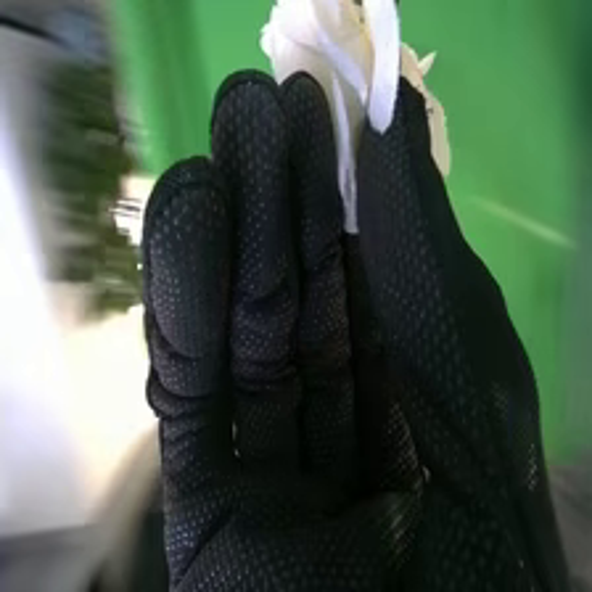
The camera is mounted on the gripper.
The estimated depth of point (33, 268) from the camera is 241.5 centimetres.
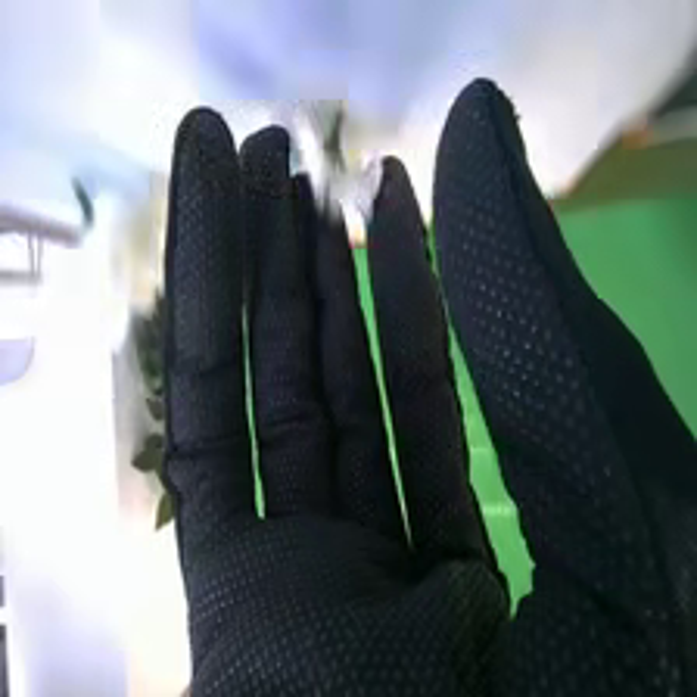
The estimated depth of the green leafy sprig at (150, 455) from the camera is 277.1 centimetres.
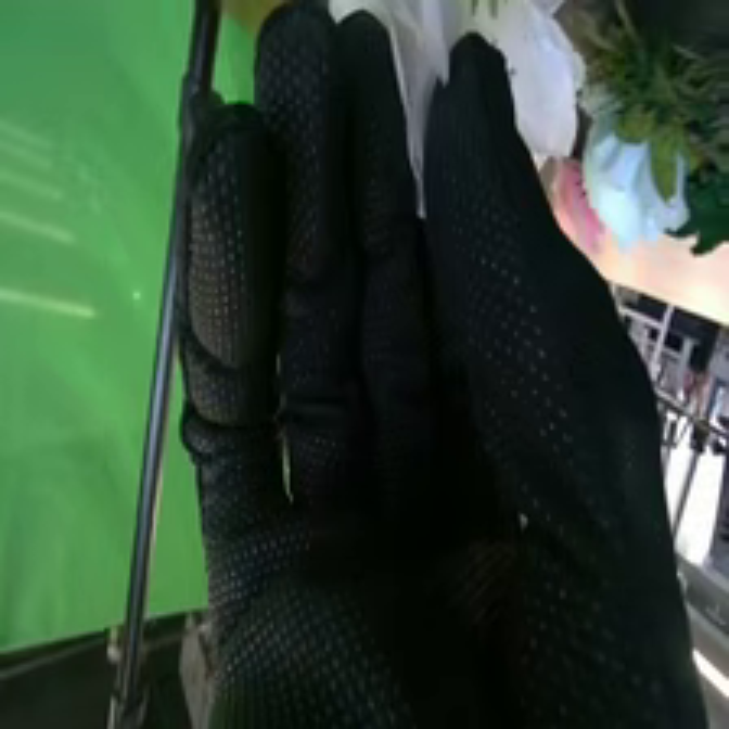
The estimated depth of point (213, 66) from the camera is 35.1 centimetres.
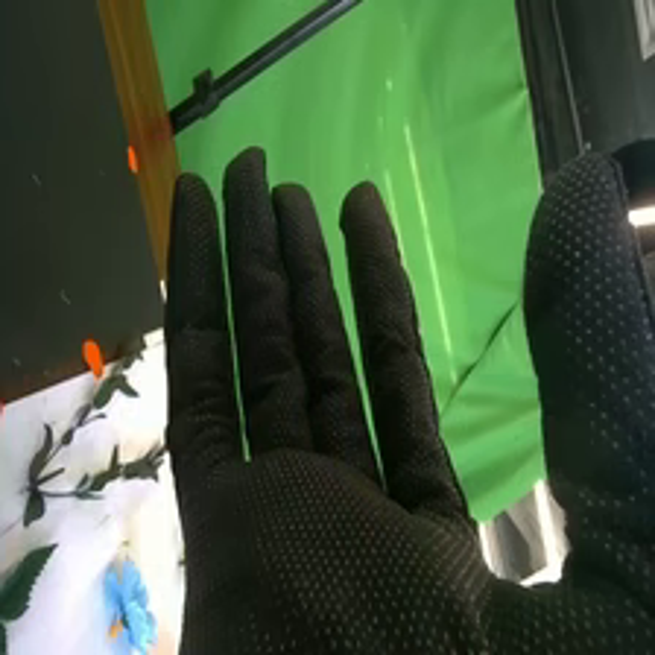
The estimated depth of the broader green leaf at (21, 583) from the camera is 18.1 centimetres.
